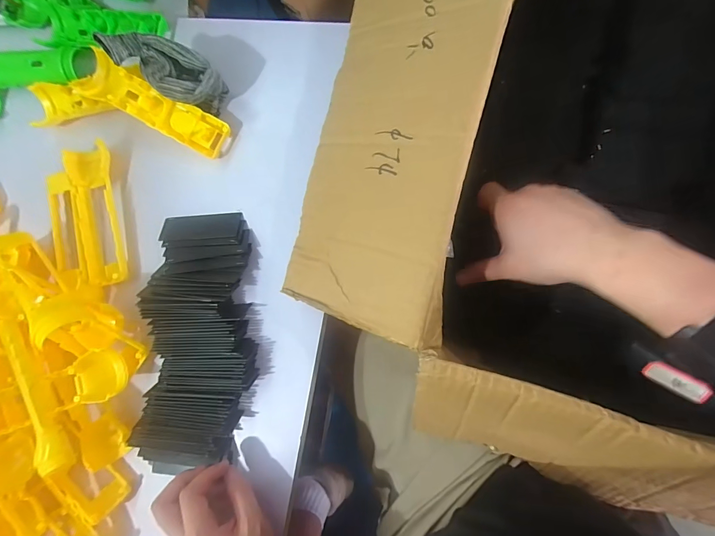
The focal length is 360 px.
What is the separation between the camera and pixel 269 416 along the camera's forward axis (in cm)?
38.3

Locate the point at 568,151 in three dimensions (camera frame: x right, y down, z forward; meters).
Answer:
(0.210, -0.116, 0.363)

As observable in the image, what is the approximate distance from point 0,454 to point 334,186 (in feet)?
1.499

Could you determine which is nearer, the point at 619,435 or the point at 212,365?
the point at 619,435

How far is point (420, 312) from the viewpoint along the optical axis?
10.78 inches

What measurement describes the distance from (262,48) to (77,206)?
279mm

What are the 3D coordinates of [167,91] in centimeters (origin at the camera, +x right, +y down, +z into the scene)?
(-19.6, -18.2, 37.6)

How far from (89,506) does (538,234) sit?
53.3 cm

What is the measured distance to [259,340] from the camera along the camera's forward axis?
38.9cm

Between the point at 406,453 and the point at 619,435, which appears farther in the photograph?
the point at 406,453

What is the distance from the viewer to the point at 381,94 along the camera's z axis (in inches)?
12.14

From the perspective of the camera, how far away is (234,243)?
391 millimetres

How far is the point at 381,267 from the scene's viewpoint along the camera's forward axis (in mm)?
293

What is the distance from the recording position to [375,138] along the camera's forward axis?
0.305m

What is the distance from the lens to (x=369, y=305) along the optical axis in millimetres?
303

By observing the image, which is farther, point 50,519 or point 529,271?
point 50,519

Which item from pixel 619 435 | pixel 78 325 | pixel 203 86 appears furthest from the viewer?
pixel 78 325

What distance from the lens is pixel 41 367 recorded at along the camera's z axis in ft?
1.324

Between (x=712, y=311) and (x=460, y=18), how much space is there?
25.7 cm

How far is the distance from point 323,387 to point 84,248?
634 mm

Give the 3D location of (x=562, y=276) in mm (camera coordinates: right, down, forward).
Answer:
(158, 7, 281)

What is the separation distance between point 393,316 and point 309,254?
105mm

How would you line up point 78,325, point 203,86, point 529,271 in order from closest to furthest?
point 529,271, point 203,86, point 78,325
